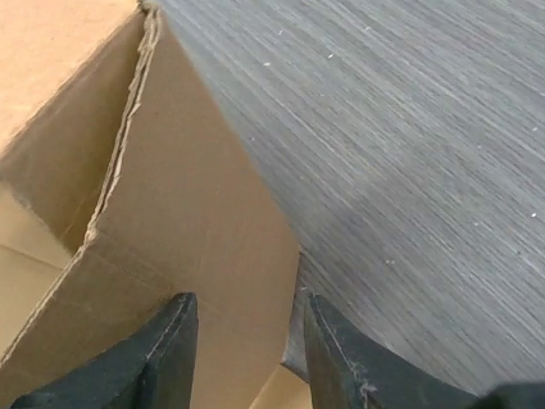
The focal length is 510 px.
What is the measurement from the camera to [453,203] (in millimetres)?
262

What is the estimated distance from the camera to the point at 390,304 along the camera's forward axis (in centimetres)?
25.4

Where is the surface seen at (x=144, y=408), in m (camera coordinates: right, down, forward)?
(-0.021, 0.034, 0.080)

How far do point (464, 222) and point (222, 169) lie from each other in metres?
0.147

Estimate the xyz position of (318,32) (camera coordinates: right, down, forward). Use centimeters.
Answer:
(2.9, -10.9, 33.1)

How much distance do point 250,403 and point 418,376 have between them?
0.609ft

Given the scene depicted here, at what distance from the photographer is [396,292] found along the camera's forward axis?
255mm

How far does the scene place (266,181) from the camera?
30.5cm

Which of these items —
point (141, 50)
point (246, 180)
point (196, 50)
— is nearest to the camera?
point (141, 50)

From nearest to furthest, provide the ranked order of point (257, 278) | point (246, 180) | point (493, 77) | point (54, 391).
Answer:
point (54, 391) → point (246, 180) → point (257, 278) → point (493, 77)

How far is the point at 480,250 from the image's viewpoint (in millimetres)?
250

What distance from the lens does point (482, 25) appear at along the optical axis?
11.56 inches

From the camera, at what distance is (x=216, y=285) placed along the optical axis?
17.5 centimetres

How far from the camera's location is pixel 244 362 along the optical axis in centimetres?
21.8

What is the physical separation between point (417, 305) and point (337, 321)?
0.147 m

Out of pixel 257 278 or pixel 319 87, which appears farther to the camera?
pixel 319 87

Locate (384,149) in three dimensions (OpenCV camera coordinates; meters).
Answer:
(0.062, -0.030, 0.286)

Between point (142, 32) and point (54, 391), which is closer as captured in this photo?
point (54, 391)

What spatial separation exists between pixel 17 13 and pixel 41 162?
0.049m

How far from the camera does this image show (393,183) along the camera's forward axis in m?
0.277

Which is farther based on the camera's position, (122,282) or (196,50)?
(196,50)

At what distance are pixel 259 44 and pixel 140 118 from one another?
0.786 ft
